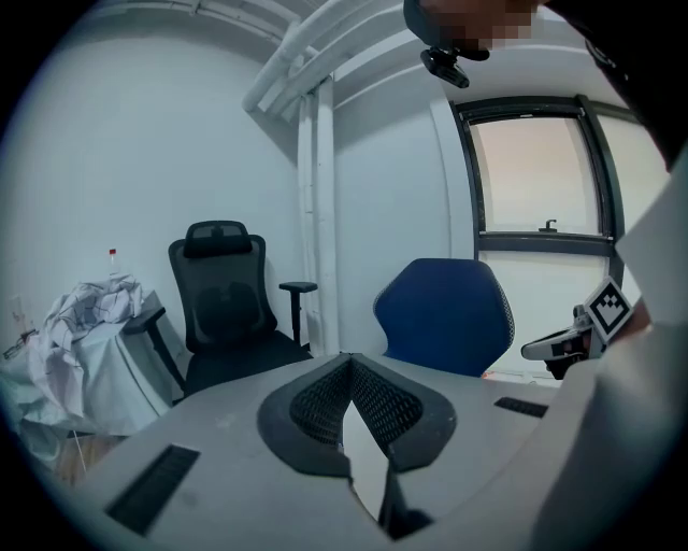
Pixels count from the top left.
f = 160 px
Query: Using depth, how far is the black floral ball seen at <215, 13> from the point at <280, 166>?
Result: Can't see any black floral ball
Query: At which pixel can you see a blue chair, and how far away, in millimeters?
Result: <446, 313>, 447mm
